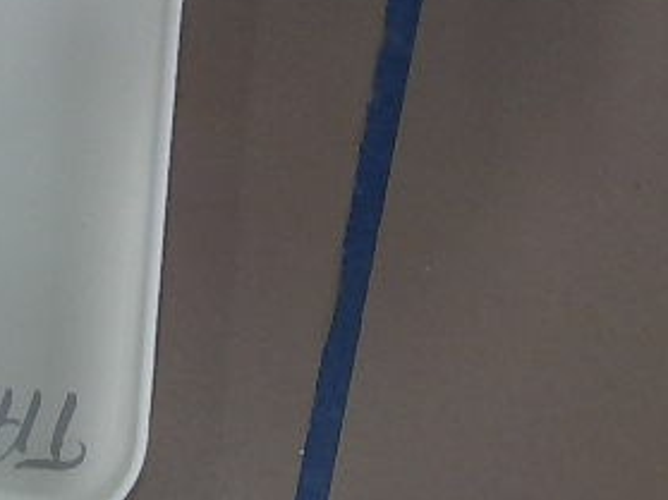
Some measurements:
Query: what depth is the spot at (x=530, y=163) at
A rough figure will do.
Result: 34cm.
Query: How far is the spot at (x=154, y=197) from where the picture was taken? A rough figure will do.
Result: 33cm.
Query: depth from camera for the spot at (x=381, y=245)
A rough figure will do.
Result: 34cm.
Query: Checking: how far is the spot at (x=39, y=240) from my camera right now? A rough figure will do.
Result: 33cm.
Query: What depth would a depth sensor at the camera report for the spot at (x=573, y=295)? A rough figure will do.
Result: 35cm.
Query: Guess how far the spot at (x=329, y=108) is from the lens. A rough figure will do.
Result: 34cm.
